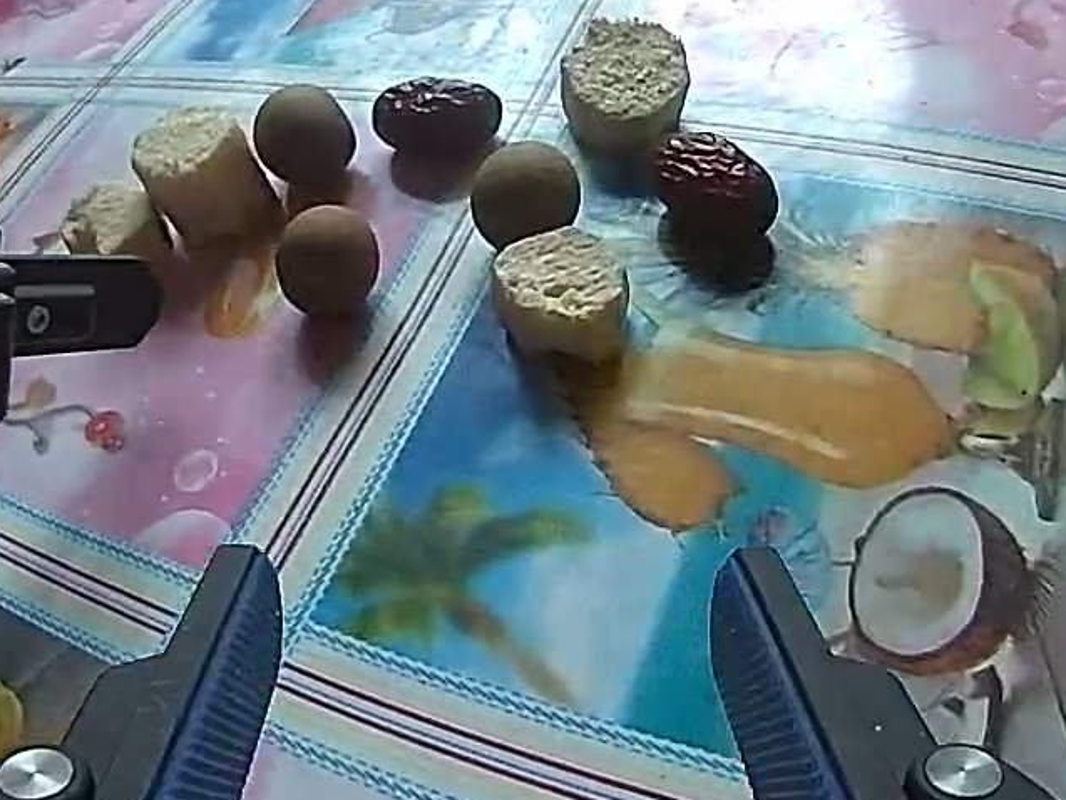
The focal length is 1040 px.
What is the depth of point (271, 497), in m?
0.19
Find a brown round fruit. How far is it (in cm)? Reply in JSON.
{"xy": [327, 253], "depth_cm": 20.5}
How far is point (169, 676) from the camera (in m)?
0.09
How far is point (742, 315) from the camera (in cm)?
19.4
